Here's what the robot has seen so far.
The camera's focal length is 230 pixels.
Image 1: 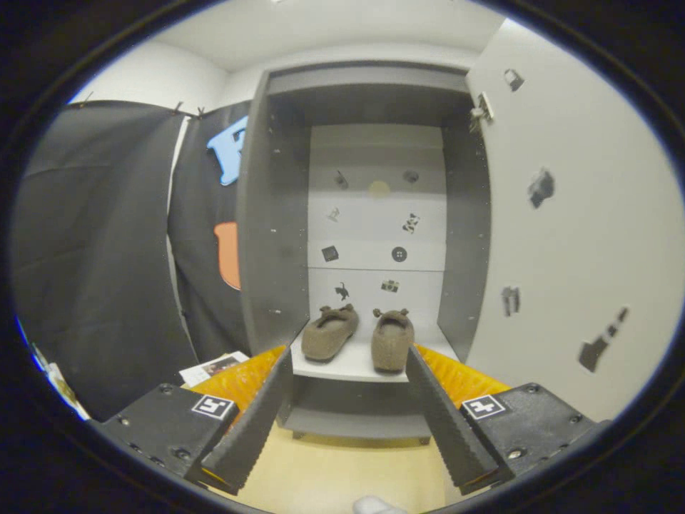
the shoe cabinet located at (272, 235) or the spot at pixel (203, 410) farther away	The shoe cabinet located at (272, 235)
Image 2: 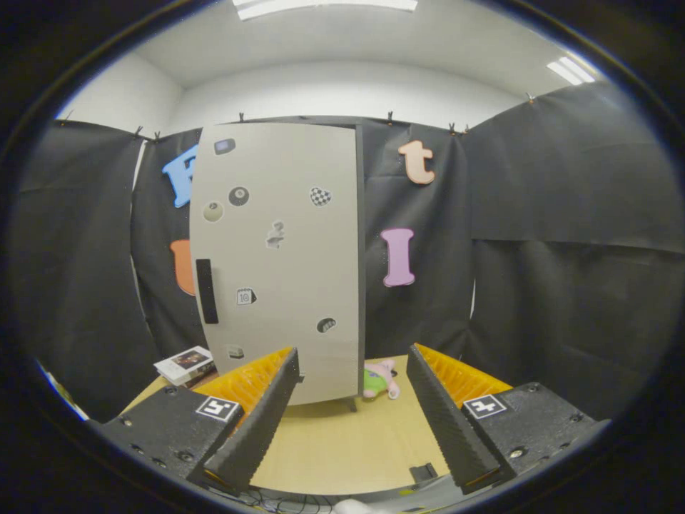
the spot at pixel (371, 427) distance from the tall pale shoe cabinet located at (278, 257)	61.2 centimetres
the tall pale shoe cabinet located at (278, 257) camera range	49.0 centimetres
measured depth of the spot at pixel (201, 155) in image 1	88.7 centimetres
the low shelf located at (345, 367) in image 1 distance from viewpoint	36.2 centimetres
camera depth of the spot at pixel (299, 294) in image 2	50.9 centimetres
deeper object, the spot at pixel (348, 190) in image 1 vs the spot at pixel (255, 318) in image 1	The spot at pixel (348, 190) in image 1
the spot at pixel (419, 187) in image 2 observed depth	110.3 centimetres
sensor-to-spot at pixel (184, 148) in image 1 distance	87.6 centimetres
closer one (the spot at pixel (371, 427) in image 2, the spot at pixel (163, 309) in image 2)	The spot at pixel (371, 427) in image 2
